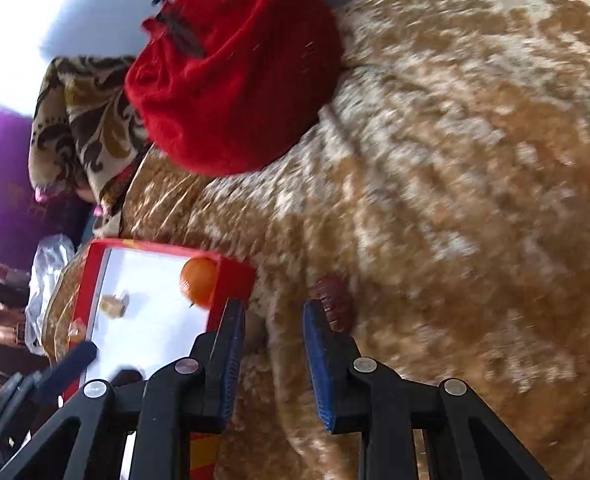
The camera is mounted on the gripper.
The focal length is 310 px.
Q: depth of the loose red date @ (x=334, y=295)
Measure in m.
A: ~0.138 m
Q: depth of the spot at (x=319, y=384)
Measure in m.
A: ~0.080 m
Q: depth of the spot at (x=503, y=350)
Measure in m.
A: ~0.096 m
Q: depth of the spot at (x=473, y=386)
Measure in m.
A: ~0.100 m
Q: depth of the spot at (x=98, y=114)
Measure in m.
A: ~0.280 m
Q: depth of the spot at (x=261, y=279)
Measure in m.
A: ~0.176 m
